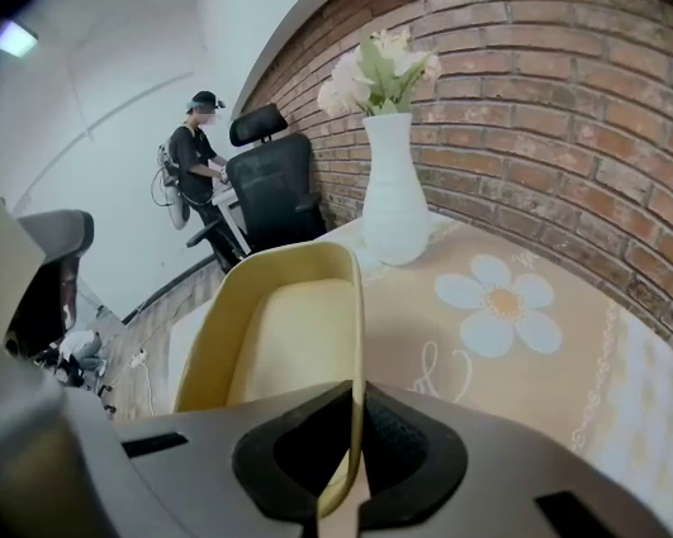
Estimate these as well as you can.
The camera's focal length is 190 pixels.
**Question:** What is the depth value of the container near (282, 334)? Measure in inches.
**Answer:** 6.3 in

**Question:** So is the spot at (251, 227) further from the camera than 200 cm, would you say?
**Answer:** No

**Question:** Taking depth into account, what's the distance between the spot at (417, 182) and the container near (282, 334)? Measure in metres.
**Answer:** 0.237 m

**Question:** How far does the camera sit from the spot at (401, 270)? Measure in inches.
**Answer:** 11.1 in

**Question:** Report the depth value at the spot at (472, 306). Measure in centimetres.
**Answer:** 20.0 cm

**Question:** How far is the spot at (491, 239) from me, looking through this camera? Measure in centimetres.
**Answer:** 28.3 cm

